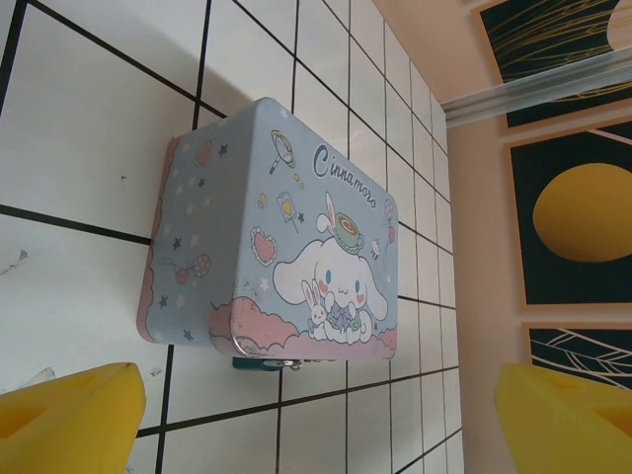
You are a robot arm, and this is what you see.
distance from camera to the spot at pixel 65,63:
19 cm.
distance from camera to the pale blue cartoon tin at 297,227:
21 cm.
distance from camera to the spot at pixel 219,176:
19 cm.
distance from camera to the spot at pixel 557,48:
67 cm.
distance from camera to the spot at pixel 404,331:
50 cm.
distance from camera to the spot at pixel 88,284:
19 cm.
